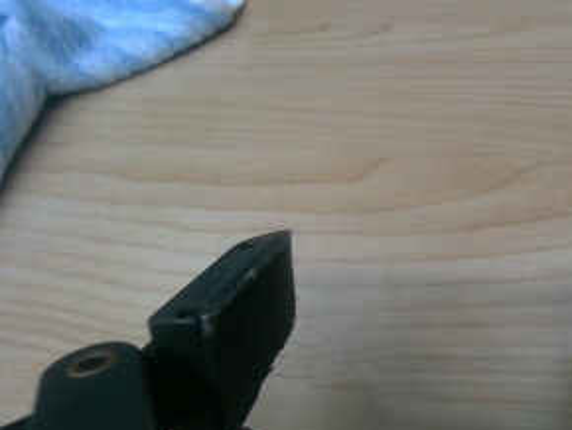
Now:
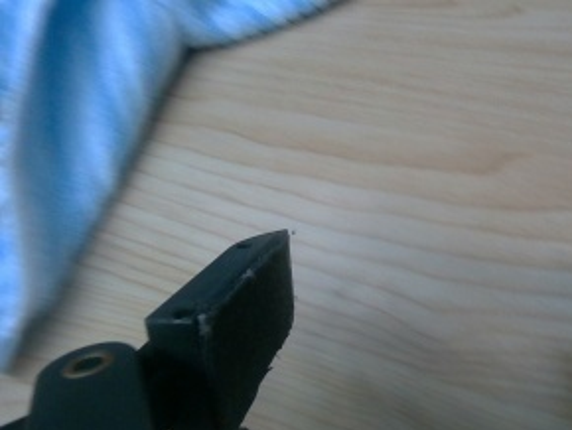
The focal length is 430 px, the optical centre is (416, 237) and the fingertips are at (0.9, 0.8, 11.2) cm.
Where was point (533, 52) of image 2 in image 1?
[401, 63]
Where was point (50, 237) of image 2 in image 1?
out of view
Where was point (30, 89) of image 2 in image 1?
out of view
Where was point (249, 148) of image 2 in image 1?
[119, 187]
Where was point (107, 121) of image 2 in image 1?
out of view
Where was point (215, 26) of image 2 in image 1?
[79, 69]
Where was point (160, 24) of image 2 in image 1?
[8, 70]
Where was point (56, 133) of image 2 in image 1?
out of view
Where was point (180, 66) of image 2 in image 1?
[41, 112]
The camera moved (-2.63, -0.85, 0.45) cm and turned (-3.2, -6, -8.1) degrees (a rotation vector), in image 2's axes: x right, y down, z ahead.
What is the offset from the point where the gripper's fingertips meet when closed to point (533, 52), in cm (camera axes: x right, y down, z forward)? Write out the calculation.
Match in image 1: (401, 63)
Lens distortion: small
With the camera's turn undone = (401, 63) rotated by (3.2, 6, 8.1) degrees = (473, 36)
Shift in x = 473 - 533 = -60 px
Pixels from centre = 473 - 416 = 57 px
Depth = (focal length × move right - pixels from centre × move ahead) / shift = (430 × (-2.63) - 57 × 0.45) / (-60) = (-1130.9 - 25.65) / (-60) = -1156.55 / (-60) = 19.3 cm
Right of the camera = (x - centre x) × depth / focal length = (533 - 416) × 19.3 / 430 = 5.3 cm
Down from the camera = (y - centre y) × depth / focal length = (52 - 237) × 19.3 / 430 = -8.3 cm
From the fingertips = (right, down, depth) - fingertips = (5.3, -8.3, 19.3) - (0.9, 0.8, 11.2) = (4.4, -9.1, 8.1) cm
Would closing now pinch that exact spot? no
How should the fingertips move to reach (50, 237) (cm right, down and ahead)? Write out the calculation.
Match in image 1: out of view, so can't triangulate
Estimated depth ≈ 13.7 cm
Right of the camera = (x - centre x) × depth / focal length = (50 - 416) × 13.7 / 430 = -11.7 cm
Down from the camera = (y - centre y) × depth / focal length = (237 - 237) × 13.7 / 430 = 0.0 cm
From the fingertips = (right, down, depth) - fingertips = (-11.7, 0.0, 13.7) - (0.9, 0.8, 11.2) = (-12.6, -0.8, 2.5) cm
Would closing now pinch that exact spot? no
